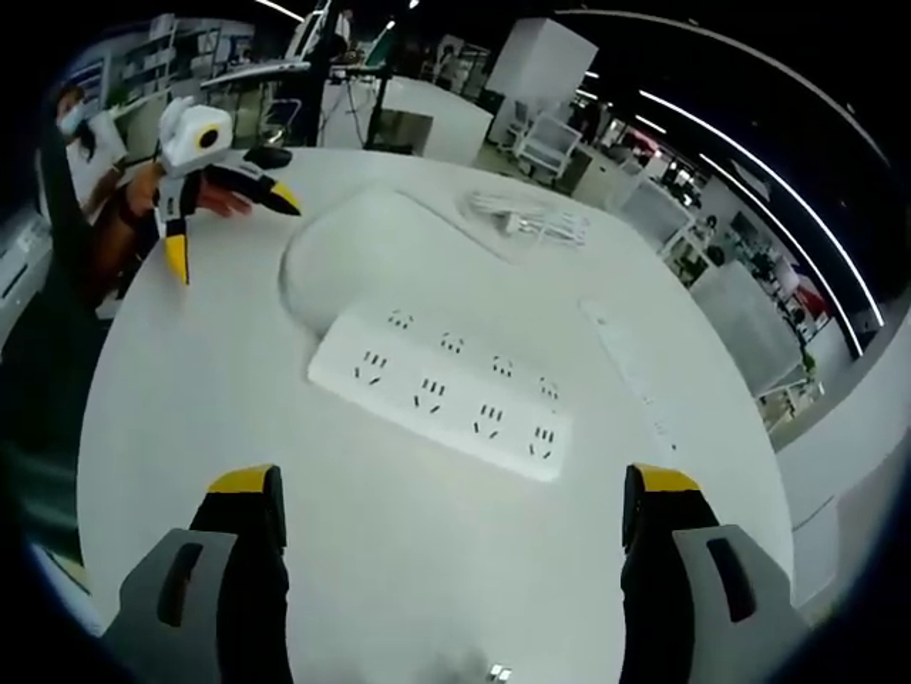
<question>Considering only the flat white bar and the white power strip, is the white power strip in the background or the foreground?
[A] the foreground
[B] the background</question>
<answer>A</answer>
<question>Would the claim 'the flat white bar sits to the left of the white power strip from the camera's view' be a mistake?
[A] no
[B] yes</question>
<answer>B</answer>
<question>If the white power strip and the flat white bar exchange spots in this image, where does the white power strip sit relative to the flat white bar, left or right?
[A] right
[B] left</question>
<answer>A</answer>
